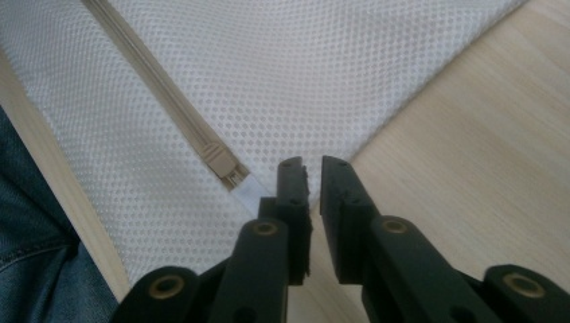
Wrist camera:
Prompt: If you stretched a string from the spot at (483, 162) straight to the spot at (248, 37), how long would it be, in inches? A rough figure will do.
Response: Approx. 6 inches.

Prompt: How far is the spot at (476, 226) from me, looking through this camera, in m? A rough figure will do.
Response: Approx. 0.13 meters.

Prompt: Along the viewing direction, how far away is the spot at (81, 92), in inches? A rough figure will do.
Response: Approx. 7 inches.

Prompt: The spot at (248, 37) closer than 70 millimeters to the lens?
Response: No.

